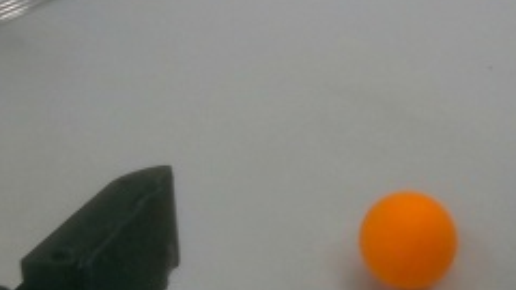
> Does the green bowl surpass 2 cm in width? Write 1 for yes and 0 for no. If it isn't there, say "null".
null
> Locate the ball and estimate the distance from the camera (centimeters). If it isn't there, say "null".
409,241, 18.5 cm
